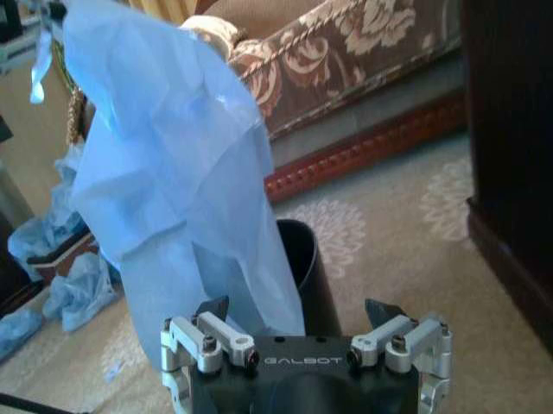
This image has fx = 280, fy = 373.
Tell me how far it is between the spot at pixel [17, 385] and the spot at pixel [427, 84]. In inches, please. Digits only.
61.4
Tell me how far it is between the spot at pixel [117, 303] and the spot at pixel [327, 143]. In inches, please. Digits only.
38.0
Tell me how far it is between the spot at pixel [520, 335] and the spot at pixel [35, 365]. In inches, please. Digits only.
56.9
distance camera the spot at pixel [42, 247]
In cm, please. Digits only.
136.8
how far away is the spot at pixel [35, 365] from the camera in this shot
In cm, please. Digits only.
103.7
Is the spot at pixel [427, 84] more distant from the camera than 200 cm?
no
